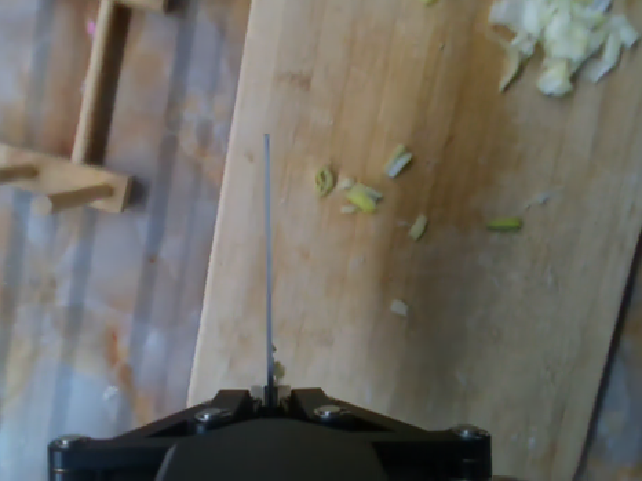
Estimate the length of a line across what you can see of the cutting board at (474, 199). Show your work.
Physical span ≈ 23.4 cm
Edge pixels: (231, 143), (637, 237)
Span in pixels = √((637 - 231)² + (237 - 143)²) = 417 px
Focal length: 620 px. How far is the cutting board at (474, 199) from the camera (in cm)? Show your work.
Depth = focal length × physical span / span in pixels = 620 × 23.4 / 417 = 34.8 cm
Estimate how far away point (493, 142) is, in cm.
34.4
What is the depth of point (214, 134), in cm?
36.1
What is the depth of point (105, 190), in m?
0.353
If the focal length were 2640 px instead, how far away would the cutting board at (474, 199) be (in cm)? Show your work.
Depth = focal length × physical span / span in pixels = 2640 × 23.4 / 417 = 148.1 cm
